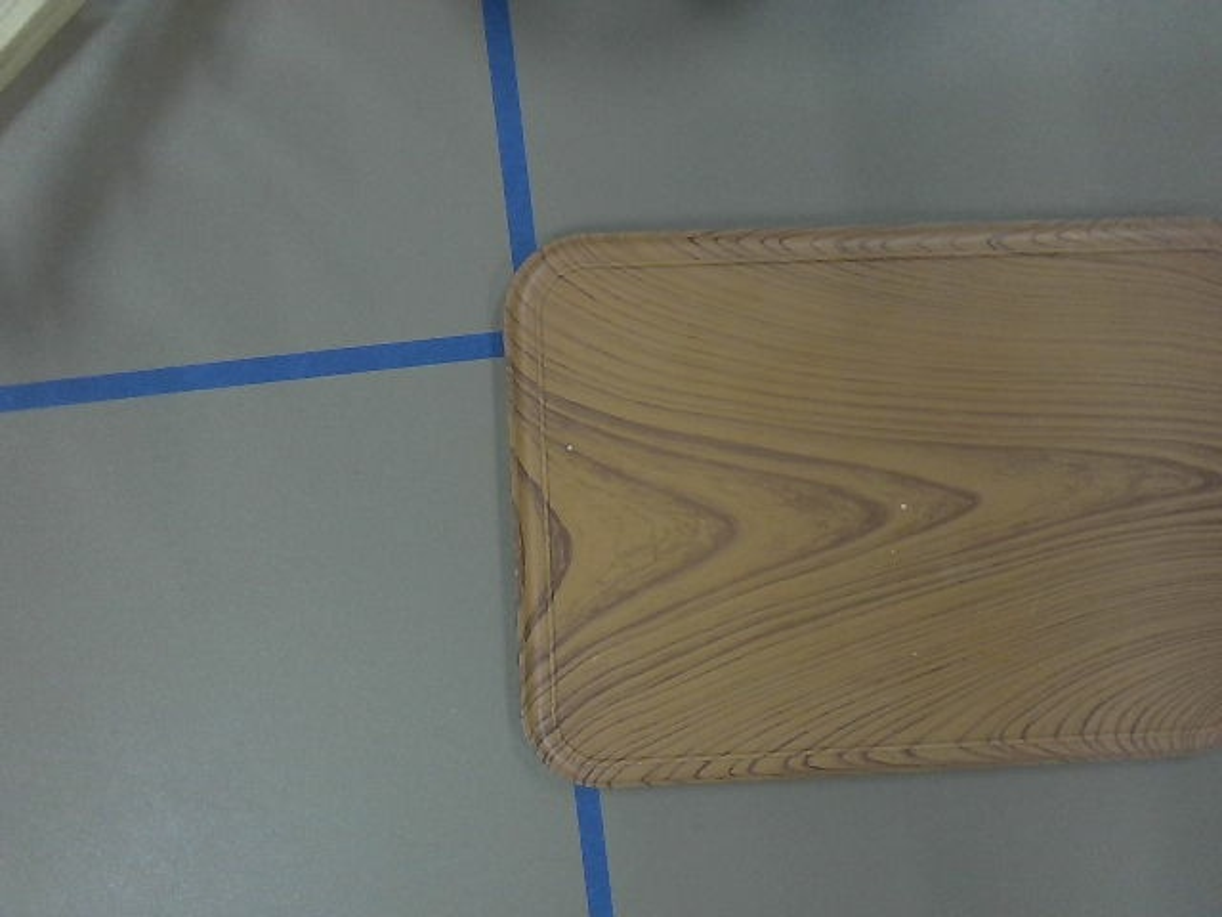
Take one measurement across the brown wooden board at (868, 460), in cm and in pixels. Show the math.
True span ≈ 21.2 cm
Edge pixels: (862, 230), (877, 768)
Apparent span = √((877 − 862)² + (768 − 230)²) = 538 px
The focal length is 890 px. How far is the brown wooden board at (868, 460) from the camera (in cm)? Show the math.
Distance from the camera = focal length × true span / apparent span = 890 × 21.2 / 538 = 35.1 cm
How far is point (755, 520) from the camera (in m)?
0.344
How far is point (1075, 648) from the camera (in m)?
0.354
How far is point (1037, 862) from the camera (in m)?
0.364
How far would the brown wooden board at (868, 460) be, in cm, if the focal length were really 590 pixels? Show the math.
Distance from the camera = focal length × true span / apparent span = 590 × 21.2 / 538 = 23.2 cm
